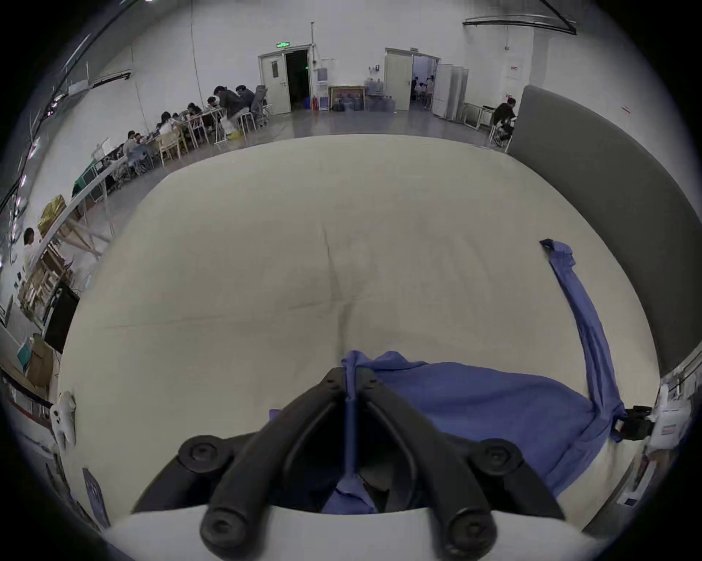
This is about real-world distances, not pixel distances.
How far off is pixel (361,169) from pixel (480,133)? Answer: around 6147 mm
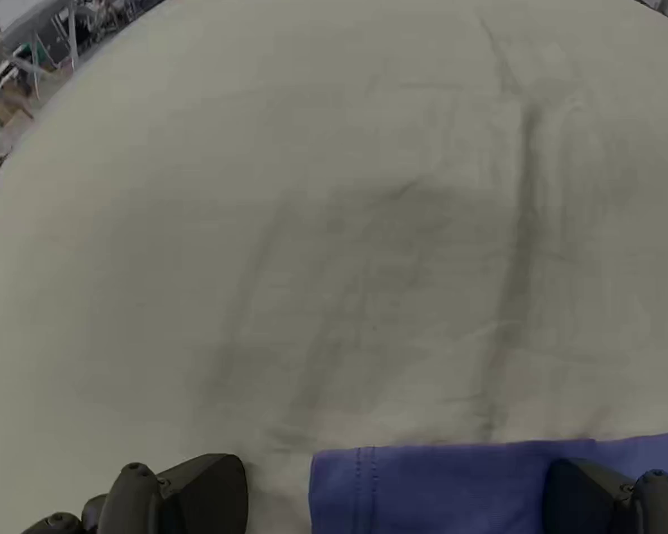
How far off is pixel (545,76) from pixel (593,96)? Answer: around 35 mm
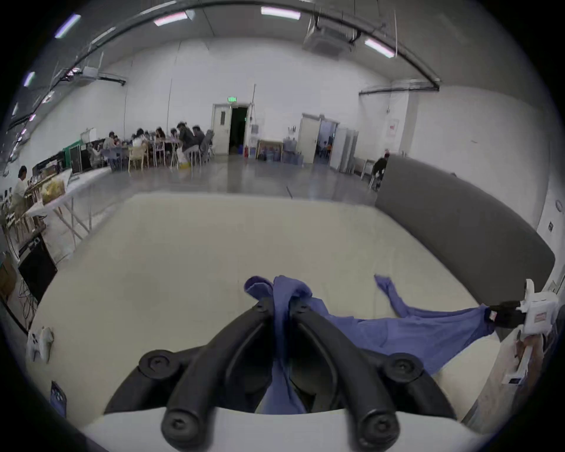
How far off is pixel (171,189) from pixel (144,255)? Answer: around 2526 mm
